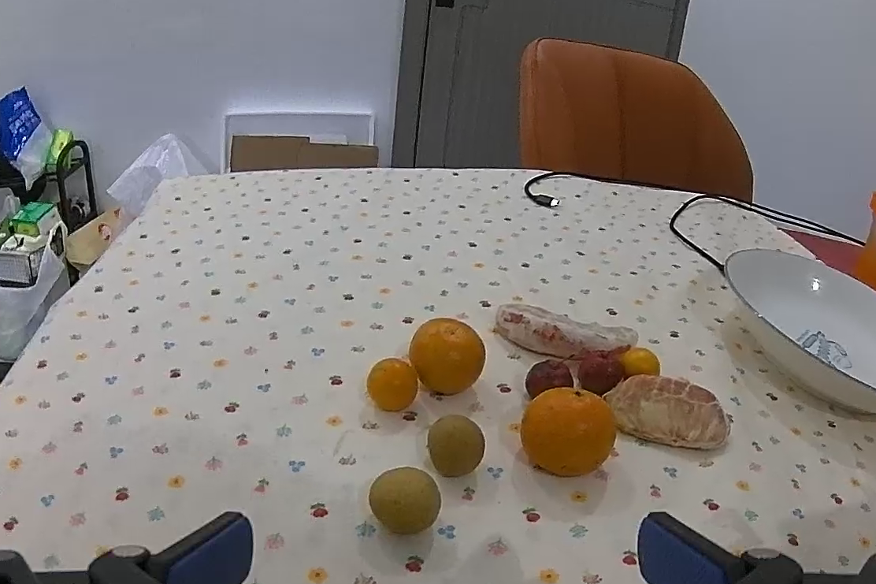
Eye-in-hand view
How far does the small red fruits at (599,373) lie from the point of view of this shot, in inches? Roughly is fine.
The small red fruits at (599,373) appears at a camera distance of 13 in.
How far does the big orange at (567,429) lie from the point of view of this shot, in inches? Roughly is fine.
The big orange at (567,429) appears at a camera distance of 10 in.
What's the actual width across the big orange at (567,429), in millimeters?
The width of the big orange at (567,429) is 44 mm.
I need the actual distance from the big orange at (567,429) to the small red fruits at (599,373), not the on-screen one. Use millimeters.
The direct distance between the big orange at (567,429) and the small red fruits at (599,373) works out to 75 mm.
